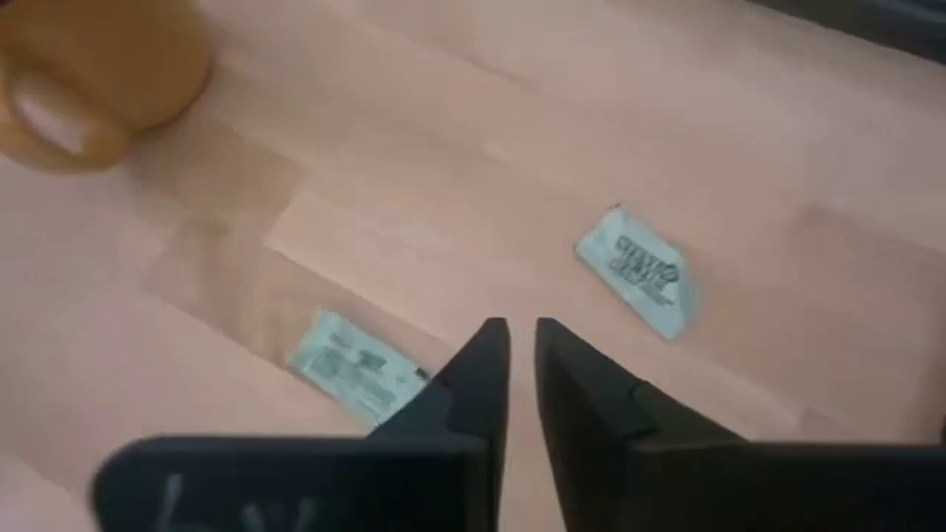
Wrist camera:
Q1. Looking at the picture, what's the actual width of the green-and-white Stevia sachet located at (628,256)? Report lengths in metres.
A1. 0.036 m

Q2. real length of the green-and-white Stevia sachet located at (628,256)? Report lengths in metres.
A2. 0.062 m

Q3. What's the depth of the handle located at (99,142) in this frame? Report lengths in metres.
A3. 0.231 m

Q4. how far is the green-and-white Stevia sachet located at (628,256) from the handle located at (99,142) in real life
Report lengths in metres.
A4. 0.263 m

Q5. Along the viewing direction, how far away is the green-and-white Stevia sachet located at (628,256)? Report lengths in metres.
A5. 0.230 m

